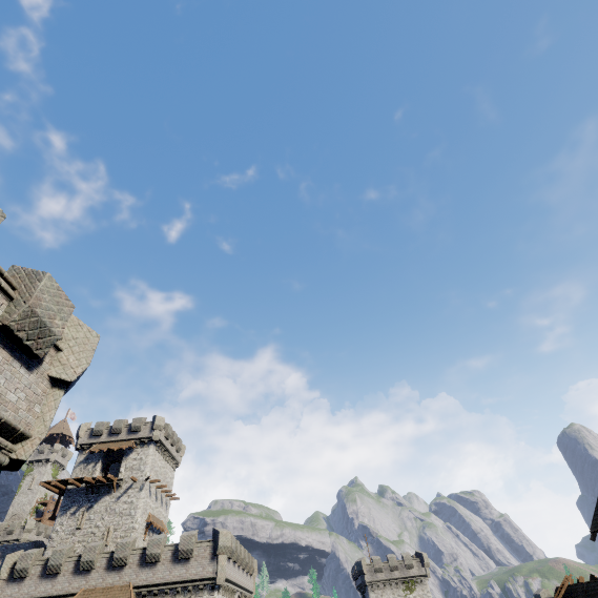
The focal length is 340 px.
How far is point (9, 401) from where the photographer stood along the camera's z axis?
7.60 metres

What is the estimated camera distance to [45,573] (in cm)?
2987

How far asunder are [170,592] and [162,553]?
3.09 m

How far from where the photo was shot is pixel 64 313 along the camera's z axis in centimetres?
909

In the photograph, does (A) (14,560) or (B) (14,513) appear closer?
(A) (14,560)

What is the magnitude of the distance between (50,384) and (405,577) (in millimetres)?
66067

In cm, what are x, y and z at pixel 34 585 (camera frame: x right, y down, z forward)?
(-2392, 2591, 2926)

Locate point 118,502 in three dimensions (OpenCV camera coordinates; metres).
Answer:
(-21.52, 24.27, 38.94)

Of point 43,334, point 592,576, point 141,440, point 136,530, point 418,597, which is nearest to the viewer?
point 43,334

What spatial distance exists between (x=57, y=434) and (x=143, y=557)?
63503mm

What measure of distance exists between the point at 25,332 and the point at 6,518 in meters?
87.9

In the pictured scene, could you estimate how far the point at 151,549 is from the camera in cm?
3054

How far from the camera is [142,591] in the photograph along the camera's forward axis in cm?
2891

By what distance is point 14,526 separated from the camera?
6004 cm

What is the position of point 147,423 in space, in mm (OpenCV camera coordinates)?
(-20869, 17129, 45355)

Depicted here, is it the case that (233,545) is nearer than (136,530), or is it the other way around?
(233,545)

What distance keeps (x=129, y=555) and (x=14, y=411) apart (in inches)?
1282

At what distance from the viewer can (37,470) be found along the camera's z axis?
70.9 metres

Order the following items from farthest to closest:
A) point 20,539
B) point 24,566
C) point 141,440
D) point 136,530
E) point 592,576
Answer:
point 20,539, point 141,440, point 136,530, point 24,566, point 592,576

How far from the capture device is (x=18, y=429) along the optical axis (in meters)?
7.69

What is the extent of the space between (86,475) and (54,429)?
48.0m

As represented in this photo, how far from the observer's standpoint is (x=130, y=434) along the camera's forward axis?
4420 centimetres

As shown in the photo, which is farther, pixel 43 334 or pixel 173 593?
pixel 173 593
